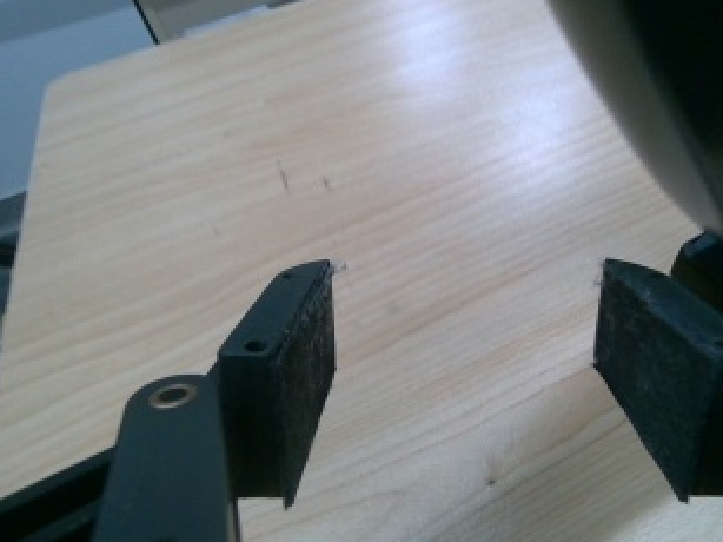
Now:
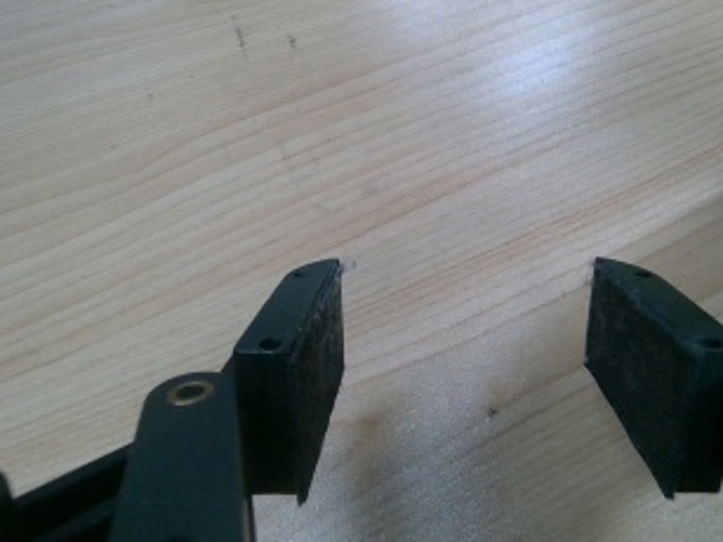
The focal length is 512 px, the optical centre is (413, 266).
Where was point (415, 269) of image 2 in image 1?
[430, 372]
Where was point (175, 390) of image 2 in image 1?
on the gripper
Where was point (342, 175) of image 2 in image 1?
[371, 296]
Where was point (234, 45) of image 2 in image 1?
[280, 187]
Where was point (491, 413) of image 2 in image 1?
[490, 483]
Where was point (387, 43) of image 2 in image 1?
[401, 183]
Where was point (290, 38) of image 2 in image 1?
[324, 180]
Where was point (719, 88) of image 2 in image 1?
[661, 216]
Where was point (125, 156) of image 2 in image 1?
[201, 283]
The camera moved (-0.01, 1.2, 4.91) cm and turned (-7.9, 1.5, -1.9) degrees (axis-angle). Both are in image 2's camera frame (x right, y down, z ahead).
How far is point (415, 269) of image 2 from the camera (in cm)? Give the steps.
In image 1: (430, 372)
Lens distortion: small
With the camera's turn undone = (430, 372) rotated by (7.9, -1.5, 1.9) degrees = (414, 300)
Parallax in y = 300 − 269 = 31 px
Pixels from centre = 300 − 266 = 34 px
Depth = (focal length × move down − pixels from centre × move ahead) ÷ parallax = (512 × 1.2 − 34 × 4.91) ÷ 31 = (614.4 − 166.94) ÷ 31 = 447.46 ÷ 31 = 14.4 cm
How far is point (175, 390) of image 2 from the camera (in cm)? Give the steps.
In image 1: it moves with the camera, so can't triangulate
Depth ≈ 6.7 cm
